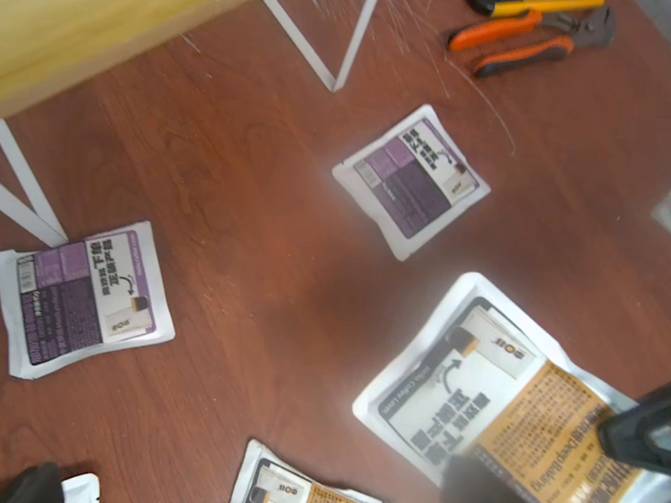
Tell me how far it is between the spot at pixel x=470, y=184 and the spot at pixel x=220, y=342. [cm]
About 26.8 centimeters.
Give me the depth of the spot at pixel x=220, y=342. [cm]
Close to 32.2 centimeters.
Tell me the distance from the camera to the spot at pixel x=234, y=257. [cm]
Estimated at 34.2 centimeters.
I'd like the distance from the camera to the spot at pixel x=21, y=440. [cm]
The camera is 26.4 centimeters from the spot at pixel x=21, y=440.
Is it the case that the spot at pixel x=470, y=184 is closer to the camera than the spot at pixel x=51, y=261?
no
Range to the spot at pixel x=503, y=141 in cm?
Estimated at 44.9 centimeters.
